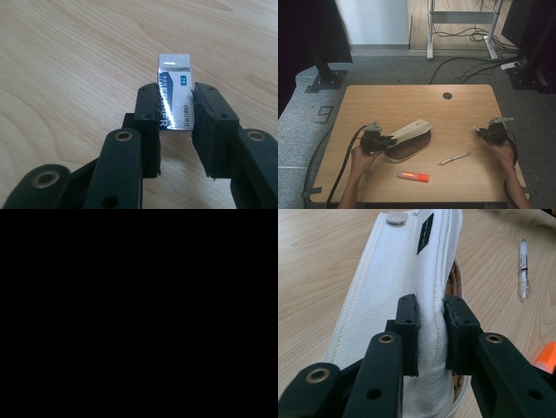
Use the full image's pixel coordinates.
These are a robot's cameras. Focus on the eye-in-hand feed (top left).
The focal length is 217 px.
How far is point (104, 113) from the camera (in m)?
0.14
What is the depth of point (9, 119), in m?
0.14
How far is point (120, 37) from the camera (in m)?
0.17
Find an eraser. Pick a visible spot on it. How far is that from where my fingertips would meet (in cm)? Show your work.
Where the fingertips would meet: at (174, 101), depth ≈ 11.2 cm
Eraser: at (173, 95), depth ≈ 9.6 cm
Forward = object depth - fingertip depth = 9.6 - 11.2 = -1.6 cm
Right of the fingertips ≈ -0.1 cm
Down from the fingertips ≈ -0.4 cm
Total distance = sqrt(forward^2 + right^2 + down^2) = sqrt((-1.6)^2 + (-0.1)^2 + (-0.4)^2) = 1.7 cm
